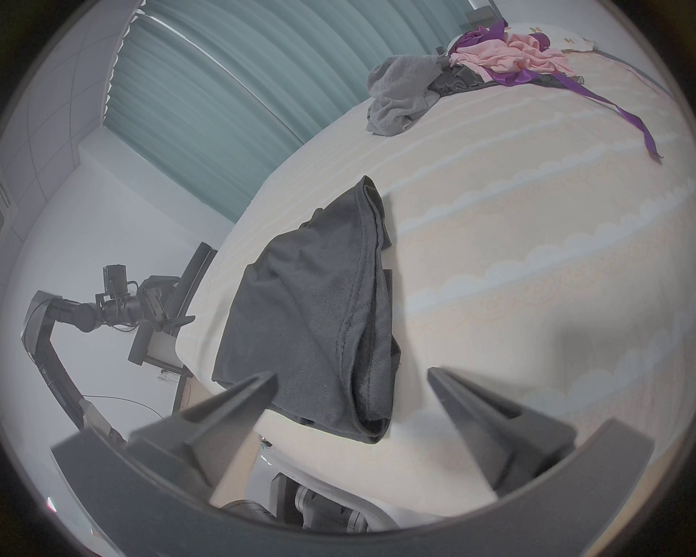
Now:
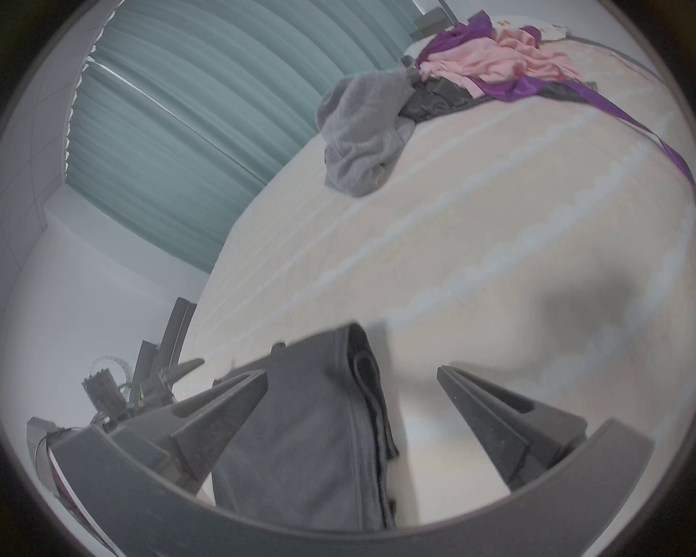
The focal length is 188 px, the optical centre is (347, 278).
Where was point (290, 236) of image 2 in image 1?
[332, 165]
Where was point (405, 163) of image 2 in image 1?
[426, 117]
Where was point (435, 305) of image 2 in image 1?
[426, 170]
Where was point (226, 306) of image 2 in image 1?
[263, 223]
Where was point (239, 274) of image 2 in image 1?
[278, 201]
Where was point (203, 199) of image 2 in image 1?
[241, 151]
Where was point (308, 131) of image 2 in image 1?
[351, 99]
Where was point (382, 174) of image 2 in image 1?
[409, 124]
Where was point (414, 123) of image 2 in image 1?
[439, 96]
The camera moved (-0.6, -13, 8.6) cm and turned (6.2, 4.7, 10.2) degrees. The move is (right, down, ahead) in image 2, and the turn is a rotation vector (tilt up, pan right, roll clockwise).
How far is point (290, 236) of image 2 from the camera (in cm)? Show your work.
In image 1: (332, 165)
Lens distortion: too large to triangulate
Depth by eye ≈ 33.6 cm
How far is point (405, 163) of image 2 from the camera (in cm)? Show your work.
In image 1: (426, 117)
Lens distortion: too large to triangulate
Depth by eye ≈ 21.2 cm
